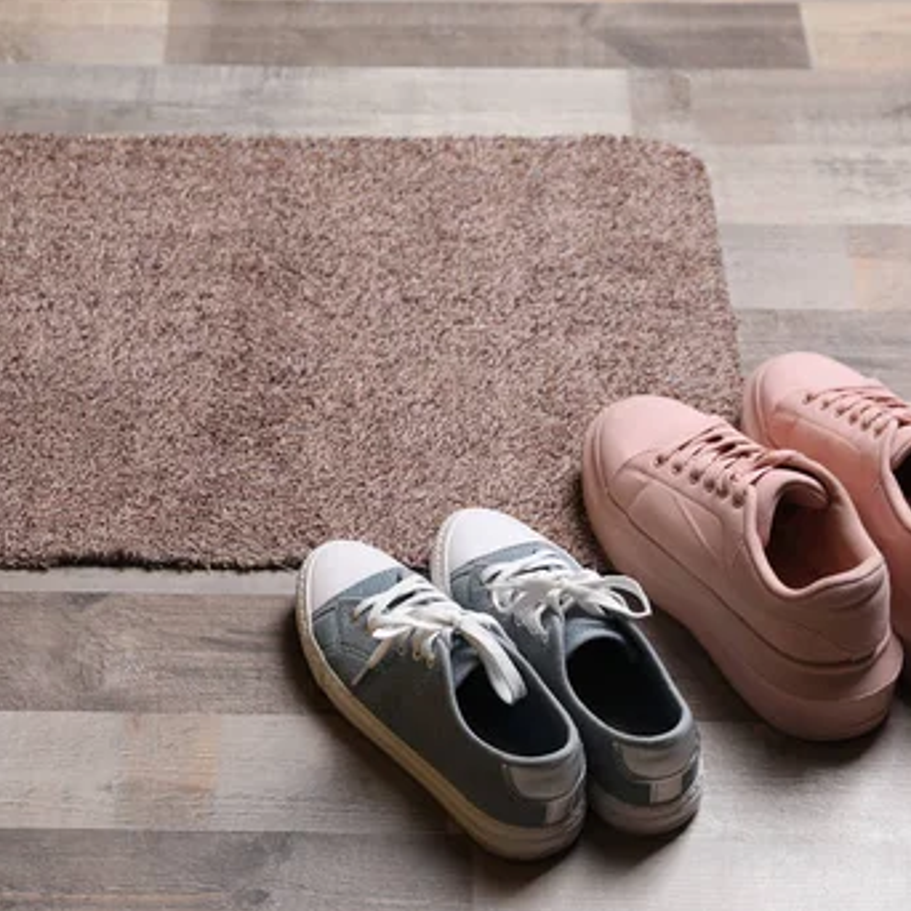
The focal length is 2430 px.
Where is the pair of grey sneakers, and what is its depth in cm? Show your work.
Position in the image: (504, 680)
Opposite edges: (307, 558), (696, 803)
Size in the image = √((696 - 307)² + (803 - 558)²) = 460 px
Actual size ≈ 27.7 cm
Distance = focal length · actual size / size in the image = 2430 · 27.7 / 460 = 146.3 cm
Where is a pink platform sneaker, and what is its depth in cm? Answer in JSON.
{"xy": [909, 512], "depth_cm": 147.5}
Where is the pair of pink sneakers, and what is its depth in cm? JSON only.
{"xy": [813, 542], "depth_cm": 149.6}
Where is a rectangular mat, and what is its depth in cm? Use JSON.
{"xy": [185, 342], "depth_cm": 167.6}
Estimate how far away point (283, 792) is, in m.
1.484
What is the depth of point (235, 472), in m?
1.609
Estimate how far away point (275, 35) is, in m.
1.878
